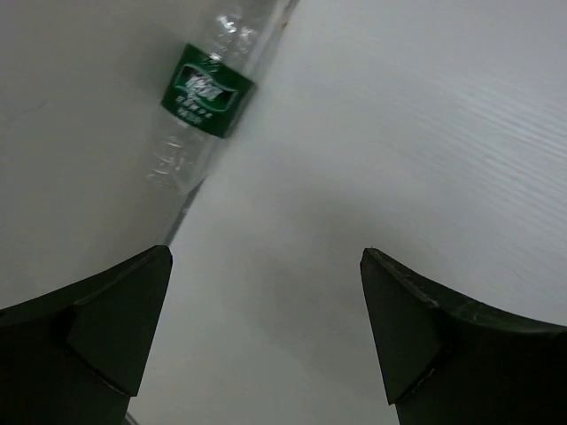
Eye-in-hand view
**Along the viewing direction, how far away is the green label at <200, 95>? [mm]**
About 272 millimetres

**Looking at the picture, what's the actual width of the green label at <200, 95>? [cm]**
About 6.1 centimetres

